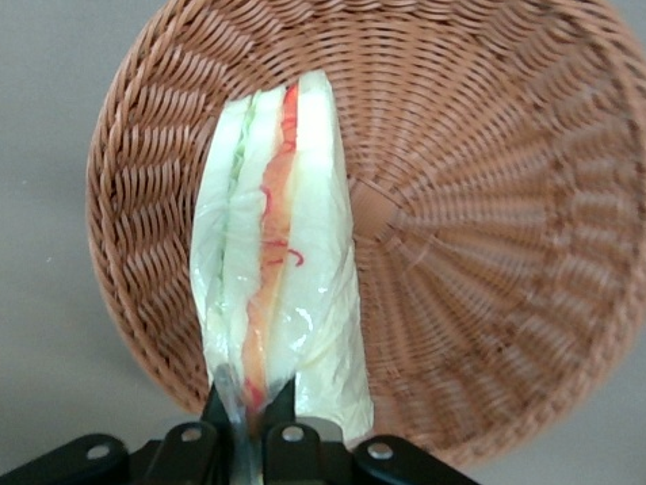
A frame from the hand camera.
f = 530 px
Estimate the true distance between the basket at <509, 191> and the point at <455, 405>. (Unit: cm) Format: JSON
=> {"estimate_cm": 12.7}
The point at <627, 377> or the point at <289, 49>, farther from camera? Format: JSON
=> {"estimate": "point at <627, 377>"}
Compute the depth of the basket at <509, 191> in camera coordinates. (Unit: cm) Format: JSON
=> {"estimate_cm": 29.8}
For the point at <618, 480> and the point at <444, 163>, whose distance to the camera is larger? Format: JSON
=> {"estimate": "point at <618, 480>"}
